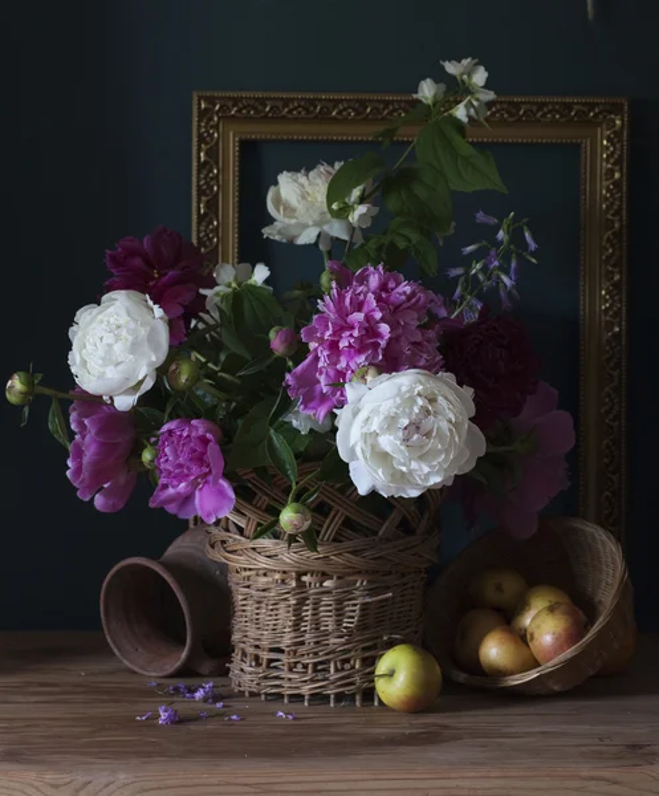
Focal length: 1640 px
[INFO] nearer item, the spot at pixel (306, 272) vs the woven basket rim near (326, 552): the woven basket rim near (326, 552)
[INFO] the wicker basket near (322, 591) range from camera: 1.69 meters
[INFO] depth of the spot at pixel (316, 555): 1.67 meters
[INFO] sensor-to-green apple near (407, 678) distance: 1.65 meters
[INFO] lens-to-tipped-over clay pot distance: 1.96 meters
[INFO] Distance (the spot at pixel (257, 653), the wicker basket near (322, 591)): 0.11 meters
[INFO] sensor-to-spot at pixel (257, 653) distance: 1.73 meters
